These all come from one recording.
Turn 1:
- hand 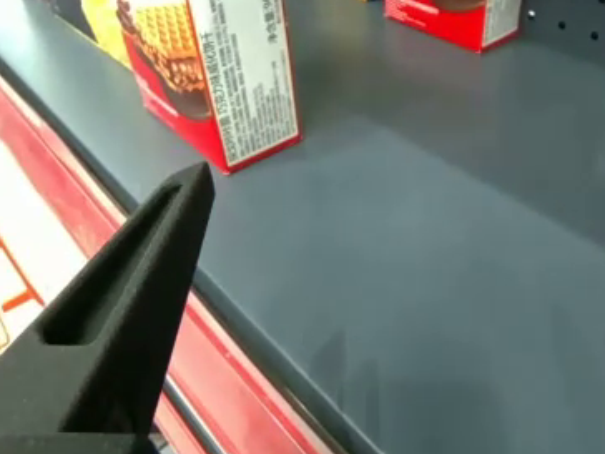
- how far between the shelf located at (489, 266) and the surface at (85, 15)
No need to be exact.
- 34 cm
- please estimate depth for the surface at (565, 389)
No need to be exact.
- 20 cm
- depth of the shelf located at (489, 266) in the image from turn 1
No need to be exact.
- 24 cm
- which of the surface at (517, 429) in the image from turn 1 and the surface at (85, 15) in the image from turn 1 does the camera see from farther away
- the surface at (85, 15) in the image from turn 1
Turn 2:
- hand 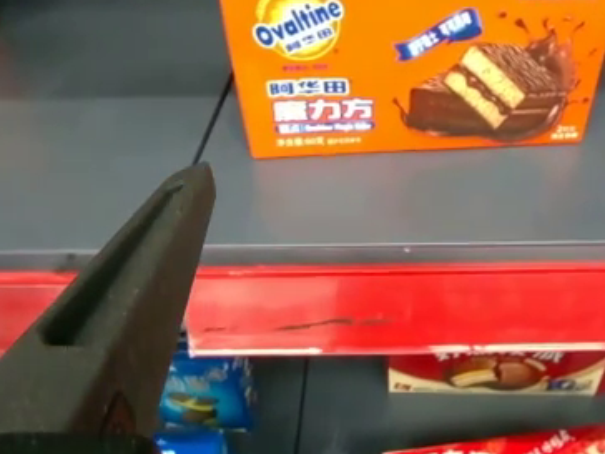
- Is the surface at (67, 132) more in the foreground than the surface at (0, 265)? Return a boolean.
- false
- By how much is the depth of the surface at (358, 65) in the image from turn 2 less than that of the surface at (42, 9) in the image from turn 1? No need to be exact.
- 24 cm
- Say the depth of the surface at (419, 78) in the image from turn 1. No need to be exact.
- 36 cm
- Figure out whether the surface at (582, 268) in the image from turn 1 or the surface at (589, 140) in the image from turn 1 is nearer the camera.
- the surface at (582, 268) in the image from turn 1
